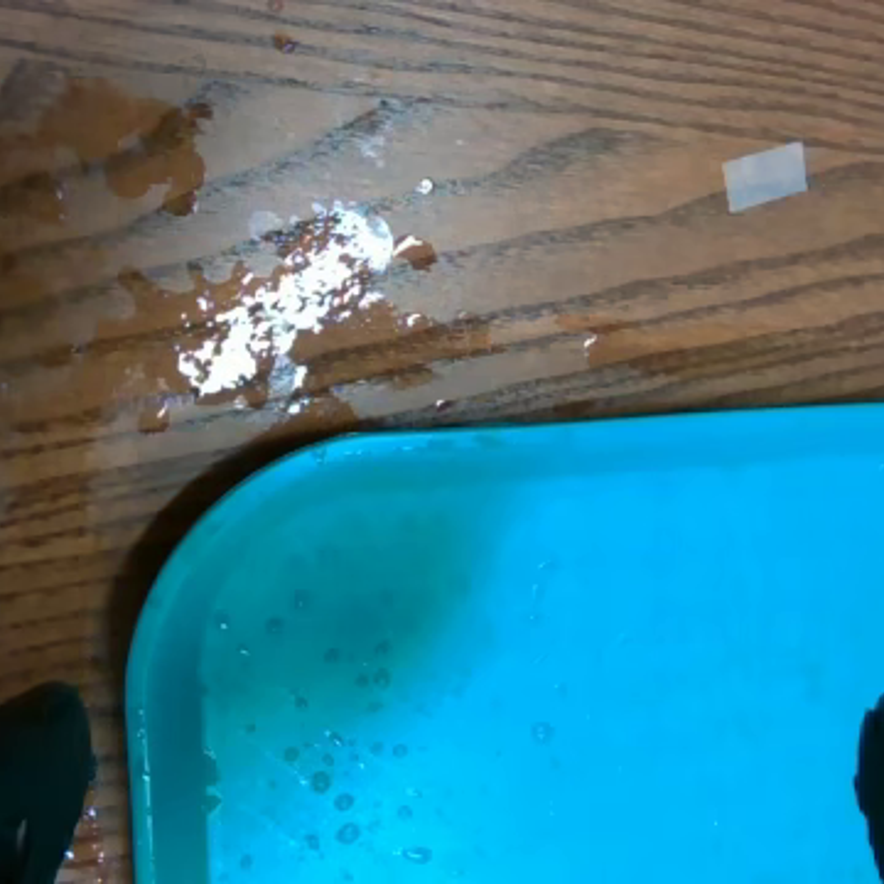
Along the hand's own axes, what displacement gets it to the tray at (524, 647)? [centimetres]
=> 1.3 centimetres right, 5.8 centimetres down, 8.2 centimetres forward
